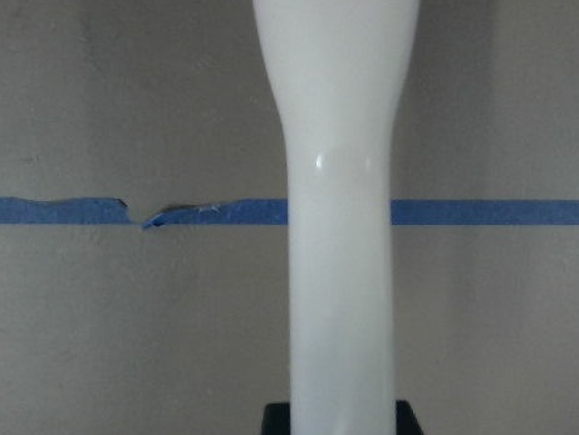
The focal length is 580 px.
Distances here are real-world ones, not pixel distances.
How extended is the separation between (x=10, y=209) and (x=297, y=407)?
13.1 cm

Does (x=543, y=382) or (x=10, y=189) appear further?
(x=543, y=382)

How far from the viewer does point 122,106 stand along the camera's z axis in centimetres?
19.6

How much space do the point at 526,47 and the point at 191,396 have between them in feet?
0.590

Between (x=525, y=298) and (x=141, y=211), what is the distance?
5.93 inches

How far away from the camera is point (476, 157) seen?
0.684 ft

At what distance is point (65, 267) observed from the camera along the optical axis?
213mm

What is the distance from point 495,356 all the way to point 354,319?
0.128 meters

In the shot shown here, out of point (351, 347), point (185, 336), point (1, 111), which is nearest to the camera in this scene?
point (351, 347)

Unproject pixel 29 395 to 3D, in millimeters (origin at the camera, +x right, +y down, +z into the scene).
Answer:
(-102, 70, 229)

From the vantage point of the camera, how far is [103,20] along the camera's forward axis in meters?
0.187

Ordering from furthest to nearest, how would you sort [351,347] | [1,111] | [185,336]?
[185,336], [1,111], [351,347]

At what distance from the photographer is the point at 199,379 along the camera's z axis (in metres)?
0.231

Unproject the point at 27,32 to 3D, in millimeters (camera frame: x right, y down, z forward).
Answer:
(-84, -59, 187)

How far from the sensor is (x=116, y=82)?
193mm

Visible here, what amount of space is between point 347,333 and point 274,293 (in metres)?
0.091

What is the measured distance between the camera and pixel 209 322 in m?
0.223

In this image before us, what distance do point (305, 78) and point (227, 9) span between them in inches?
2.65

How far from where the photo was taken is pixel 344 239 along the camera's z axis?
0.133m

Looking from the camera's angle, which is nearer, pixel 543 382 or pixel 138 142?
pixel 138 142

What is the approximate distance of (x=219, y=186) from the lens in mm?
207

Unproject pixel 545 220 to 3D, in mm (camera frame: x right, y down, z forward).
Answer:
(96, 1, 218)

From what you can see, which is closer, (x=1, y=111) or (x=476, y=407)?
(x=1, y=111)
